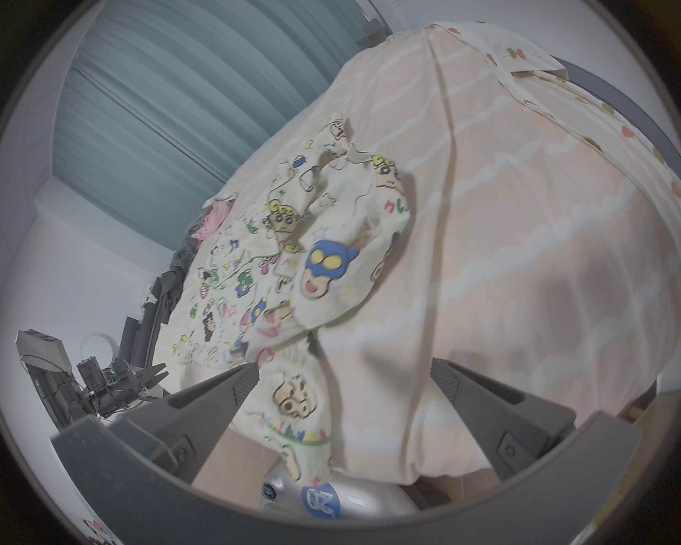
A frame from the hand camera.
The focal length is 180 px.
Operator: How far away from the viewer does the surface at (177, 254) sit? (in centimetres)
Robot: 73.7 cm
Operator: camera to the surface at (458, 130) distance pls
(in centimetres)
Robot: 14.0 cm
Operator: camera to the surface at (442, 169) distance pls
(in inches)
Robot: 5.6 in
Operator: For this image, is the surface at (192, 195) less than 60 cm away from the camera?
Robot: no
